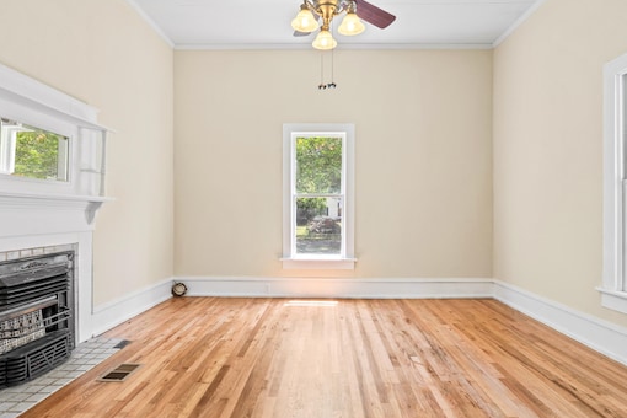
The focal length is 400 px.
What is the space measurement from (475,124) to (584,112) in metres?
1.81

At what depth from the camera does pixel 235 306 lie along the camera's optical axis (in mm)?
4651

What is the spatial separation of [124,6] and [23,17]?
1480 millimetres

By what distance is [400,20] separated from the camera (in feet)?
14.6

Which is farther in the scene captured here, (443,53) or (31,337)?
(443,53)

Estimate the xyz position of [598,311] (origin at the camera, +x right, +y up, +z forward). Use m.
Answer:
(2.29, -0.82, 3.18)

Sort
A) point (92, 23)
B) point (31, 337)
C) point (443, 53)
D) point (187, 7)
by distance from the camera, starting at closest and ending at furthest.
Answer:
point (31, 337), point (92, 23), point (187, 7), point (443, 53)

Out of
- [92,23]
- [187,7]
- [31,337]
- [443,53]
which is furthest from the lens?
[443,53]

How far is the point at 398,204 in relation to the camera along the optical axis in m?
5.15

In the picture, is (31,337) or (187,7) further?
(187,7)

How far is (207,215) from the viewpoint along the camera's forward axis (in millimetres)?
5211

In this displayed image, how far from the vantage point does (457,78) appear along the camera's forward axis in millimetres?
5096

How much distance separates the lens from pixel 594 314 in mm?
3215

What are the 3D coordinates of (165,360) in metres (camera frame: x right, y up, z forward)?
(-1.09, -1.11, 2.98)

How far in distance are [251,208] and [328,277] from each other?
1.34 meters

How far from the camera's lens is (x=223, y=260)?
5.20 metres

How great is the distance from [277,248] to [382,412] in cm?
314

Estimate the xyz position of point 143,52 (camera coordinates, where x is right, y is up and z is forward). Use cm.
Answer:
(-187, 172, 438)

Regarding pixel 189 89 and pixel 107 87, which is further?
pixel 189 89

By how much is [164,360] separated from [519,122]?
14.0ft

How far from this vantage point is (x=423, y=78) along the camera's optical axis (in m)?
5.11

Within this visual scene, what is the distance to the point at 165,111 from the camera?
4.98 m

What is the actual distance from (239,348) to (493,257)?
3496mm
